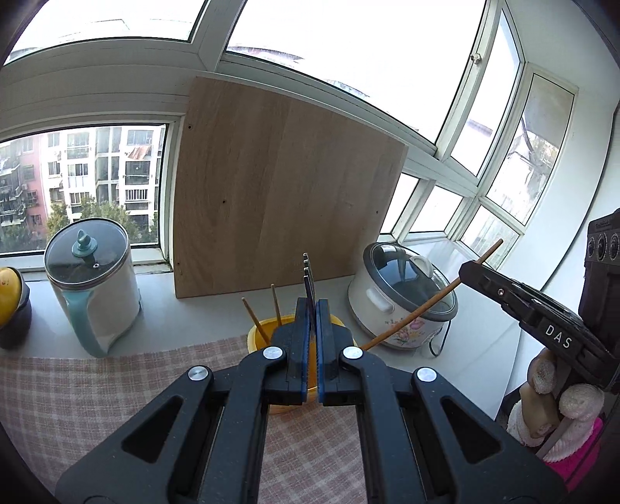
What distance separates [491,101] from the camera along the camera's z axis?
31.93 inches

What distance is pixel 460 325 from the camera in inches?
27.23

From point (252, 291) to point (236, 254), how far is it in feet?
0.365

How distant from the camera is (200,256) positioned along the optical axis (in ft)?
1.357

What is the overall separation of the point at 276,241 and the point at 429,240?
3.630ft

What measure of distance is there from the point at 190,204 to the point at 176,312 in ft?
0.697

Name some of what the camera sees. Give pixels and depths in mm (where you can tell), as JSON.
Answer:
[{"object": "long chopstick", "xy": [421, 310]}, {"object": "glass lid", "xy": [93, 279]}, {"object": "flowered rice cooker", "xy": [403, 299], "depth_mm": 428}, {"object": "yellow-lidded pot", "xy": [10, 299]}, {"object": "yellow container", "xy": [252, 342], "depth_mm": 268}, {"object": "checked cloth", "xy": [97, 392]}]

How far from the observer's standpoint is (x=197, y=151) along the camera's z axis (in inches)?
12.71

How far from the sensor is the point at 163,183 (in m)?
0.392

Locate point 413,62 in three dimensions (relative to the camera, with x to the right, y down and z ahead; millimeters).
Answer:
(318, -565, 526)

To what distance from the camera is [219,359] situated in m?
0.356

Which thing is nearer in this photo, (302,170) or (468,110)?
(302,170)

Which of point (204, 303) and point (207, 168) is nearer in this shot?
point (207, 168)

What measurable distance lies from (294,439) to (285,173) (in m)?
0.461

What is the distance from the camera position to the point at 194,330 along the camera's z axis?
15.07 inches

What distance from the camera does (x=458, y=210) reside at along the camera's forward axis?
1.369 meters

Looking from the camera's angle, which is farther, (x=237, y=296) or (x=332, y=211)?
(x=332, y=211)

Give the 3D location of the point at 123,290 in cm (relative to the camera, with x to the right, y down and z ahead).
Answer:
(-28.9, 7.0, 27.9)
